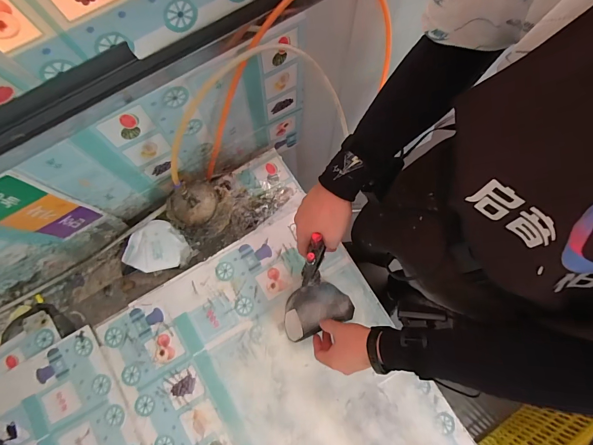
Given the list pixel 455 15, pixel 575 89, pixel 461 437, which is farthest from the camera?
pixel 461 437

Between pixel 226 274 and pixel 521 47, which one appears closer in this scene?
pixel 521 47

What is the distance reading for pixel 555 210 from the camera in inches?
10.21

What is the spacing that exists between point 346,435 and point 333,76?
738mm

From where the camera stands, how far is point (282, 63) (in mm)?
542

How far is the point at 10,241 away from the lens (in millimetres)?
553

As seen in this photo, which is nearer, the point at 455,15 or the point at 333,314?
the point at 455,15

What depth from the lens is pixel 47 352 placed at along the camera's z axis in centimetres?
66.4

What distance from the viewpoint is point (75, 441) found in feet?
2.083

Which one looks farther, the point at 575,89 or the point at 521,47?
the point at 521,47

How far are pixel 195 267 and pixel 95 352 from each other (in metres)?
0.256

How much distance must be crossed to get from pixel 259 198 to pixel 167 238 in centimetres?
21.6

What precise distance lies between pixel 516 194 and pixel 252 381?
576 millimetres

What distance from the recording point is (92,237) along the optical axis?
67.2cm

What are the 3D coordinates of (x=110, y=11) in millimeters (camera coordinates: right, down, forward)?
(-190, -216, 332)

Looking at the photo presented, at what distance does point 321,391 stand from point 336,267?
245mm

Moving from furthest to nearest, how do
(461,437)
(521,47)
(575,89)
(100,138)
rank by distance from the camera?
(461,437), (100,138), (521,47), (575,89)

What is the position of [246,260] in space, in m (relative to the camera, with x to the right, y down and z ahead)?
(-0.108, 0.083, 0.704)

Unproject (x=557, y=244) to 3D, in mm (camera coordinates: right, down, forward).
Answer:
(212, 18, 265)

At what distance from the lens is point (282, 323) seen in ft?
2.192

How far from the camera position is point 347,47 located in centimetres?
66.1

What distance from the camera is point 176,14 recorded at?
0.374m

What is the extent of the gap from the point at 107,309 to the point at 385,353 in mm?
571
